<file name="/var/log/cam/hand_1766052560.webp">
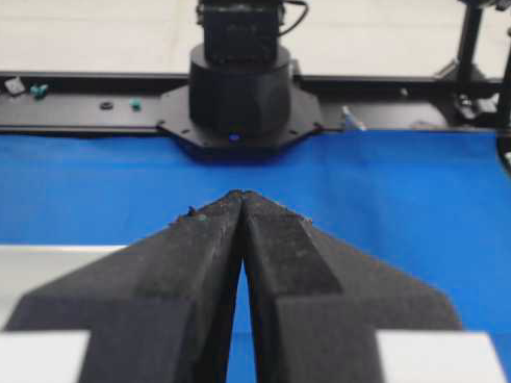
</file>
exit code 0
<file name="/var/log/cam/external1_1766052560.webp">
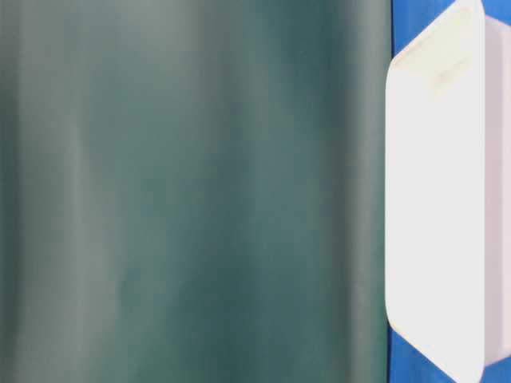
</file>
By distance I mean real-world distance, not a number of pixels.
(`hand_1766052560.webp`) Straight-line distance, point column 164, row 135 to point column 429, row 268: sixty-eight centimetres.
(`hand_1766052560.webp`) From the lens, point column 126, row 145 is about seventy-seven centimetres away.
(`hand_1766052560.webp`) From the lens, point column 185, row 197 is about sixty-eight centimetres away.
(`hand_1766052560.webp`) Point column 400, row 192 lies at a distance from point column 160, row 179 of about twenty-six centimetres.
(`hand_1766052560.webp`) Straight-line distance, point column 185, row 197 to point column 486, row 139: thirty-seven centimetres.
